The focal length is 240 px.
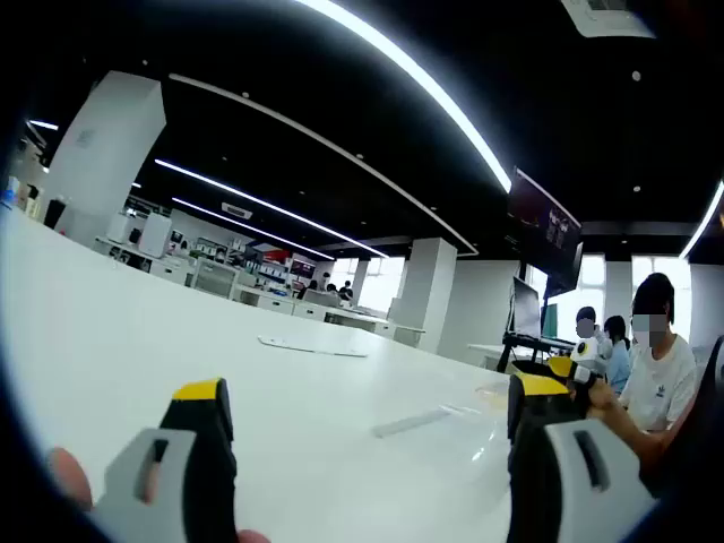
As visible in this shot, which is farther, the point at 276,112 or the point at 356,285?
the point at 356,285

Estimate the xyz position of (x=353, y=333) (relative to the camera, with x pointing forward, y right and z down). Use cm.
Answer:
(108.8, -6.6, 29.5)

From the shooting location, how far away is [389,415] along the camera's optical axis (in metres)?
0.265

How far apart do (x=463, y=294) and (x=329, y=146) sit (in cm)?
415.3

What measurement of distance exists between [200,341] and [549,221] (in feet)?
4.281

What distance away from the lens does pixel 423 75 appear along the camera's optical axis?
131.1cm

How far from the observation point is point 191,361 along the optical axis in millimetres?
227

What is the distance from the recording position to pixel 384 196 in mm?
3831

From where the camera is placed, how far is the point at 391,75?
63.04 inches

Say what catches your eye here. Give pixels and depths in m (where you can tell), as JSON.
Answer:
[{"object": "white shirt", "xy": [662, 379]}, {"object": "flat sheet", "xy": [310, 346]}, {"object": "thin clear strip", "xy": [413, 422]}, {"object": "white table", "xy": [171, 339], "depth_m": 0.255}]

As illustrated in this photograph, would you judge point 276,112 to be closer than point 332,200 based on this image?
Yes

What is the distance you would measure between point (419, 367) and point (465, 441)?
1.384 feet

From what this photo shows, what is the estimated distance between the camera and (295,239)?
6.066m

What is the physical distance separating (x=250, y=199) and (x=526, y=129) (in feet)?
17.714

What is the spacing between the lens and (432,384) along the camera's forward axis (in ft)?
1.522

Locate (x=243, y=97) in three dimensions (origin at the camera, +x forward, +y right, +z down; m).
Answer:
(1.815, -1.342, -1.867)

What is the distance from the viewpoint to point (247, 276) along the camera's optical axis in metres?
2.816

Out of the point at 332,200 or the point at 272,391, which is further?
the point at 332,200
